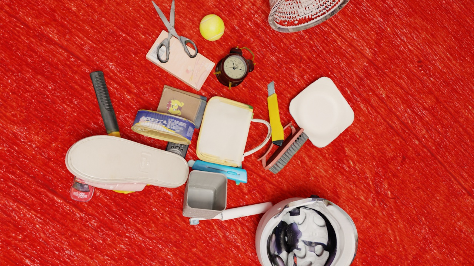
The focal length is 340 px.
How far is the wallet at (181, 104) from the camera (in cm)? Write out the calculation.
Edges: (159, 100), (203, 113)
Real size across the line of sight: about 11.5 cm
Size in the image = sqrt((203 - 159)^2 + (113 - 100)^2) = 46 px
Distance = focal length * real size / size in the image = 340 * 11.5 / 46 = 85.0 cm
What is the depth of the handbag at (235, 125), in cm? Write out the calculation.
Edges: (201, 121), (268, 139)
Real size across the line of sight: about 17.7 cm
Size in the image = sqrt((268 - 201)^2 + (139 - 121)^2) = 69 px
Distance = focal length * real size / size in the image = 340 * 17.7 / 69 = 87.2 cm
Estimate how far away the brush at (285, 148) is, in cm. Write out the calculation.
Edges: (300, 127), (266, 169)
Real size across the line of sight: about 14.6 cm
Size in the image = sqrt((300 - 266)^2 + (169 - 127)^2) = 54 px
Distance = focal length * real size / size in the image = 340 * 14.6 / 54 = 91.9 cm
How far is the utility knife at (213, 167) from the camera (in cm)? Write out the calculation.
Edges: (188, 161), (247, 180)
Real size across the line of sight: about 15.8 cm
Size in the image = sqrt((247 - 188)^2 + (180 - 161)^2) = 62 px
Distance = focal length * real size / size in the image = 340 * 15.8 / 62 = 86.6 cm
